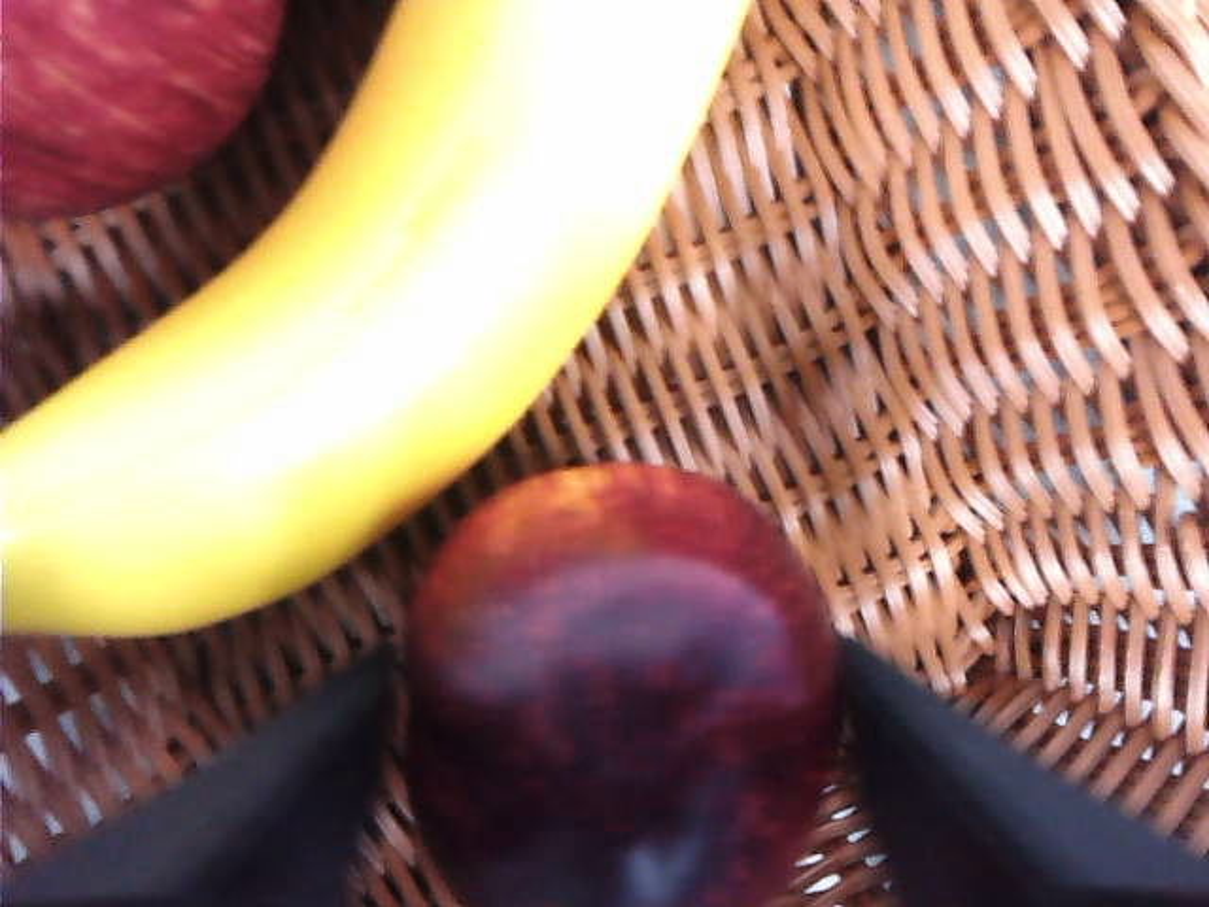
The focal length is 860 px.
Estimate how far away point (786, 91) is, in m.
0.148
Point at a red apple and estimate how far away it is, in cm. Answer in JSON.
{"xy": [114, 78], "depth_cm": 9.3}
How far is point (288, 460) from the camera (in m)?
0.099
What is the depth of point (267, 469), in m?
0.098
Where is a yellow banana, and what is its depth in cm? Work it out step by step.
Position in the image: (380, 341)
Edge pixels: (276, 221), (504, 434)
Apparent span = √((504 − 276)² + (434 − 221)²) = 312 px
True span ≈ 3.9 cm
Depth = focal length × true span / apparent span = 860 × 3.9 / 312 = 10.8 cm
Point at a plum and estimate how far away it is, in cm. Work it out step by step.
Position in the image: (624, 683)
Edge pixels: (408, 684), (835, 684)
Apparent span = 835 − 408 = 427 px
True span ≈ 4.9 cm
Depth = focal length × true span / apparent span = 860 × 4.9 / 427 = 9.9 cm
